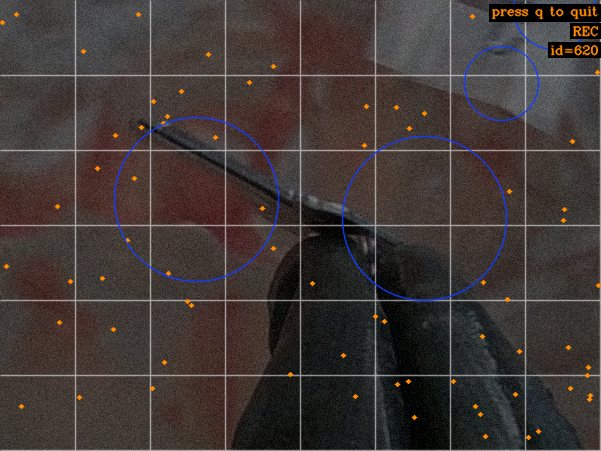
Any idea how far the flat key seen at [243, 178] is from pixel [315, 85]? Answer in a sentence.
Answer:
The distance is about 137mm.
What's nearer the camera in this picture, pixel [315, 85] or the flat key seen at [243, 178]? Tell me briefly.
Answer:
the flat key seen at [243, 178]
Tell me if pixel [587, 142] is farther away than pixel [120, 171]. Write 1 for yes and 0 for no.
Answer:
1
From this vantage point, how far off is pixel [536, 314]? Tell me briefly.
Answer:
Roughly 333mm from the viewpoint.
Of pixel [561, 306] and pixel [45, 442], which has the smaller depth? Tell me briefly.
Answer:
Pixel [45, 442], it seems.
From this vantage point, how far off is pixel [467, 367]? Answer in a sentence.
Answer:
The depth is 63mm.
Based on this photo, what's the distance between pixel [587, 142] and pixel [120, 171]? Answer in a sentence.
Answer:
It comes to 211mm.
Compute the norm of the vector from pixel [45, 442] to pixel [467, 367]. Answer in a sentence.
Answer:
That's roughly 229mm.
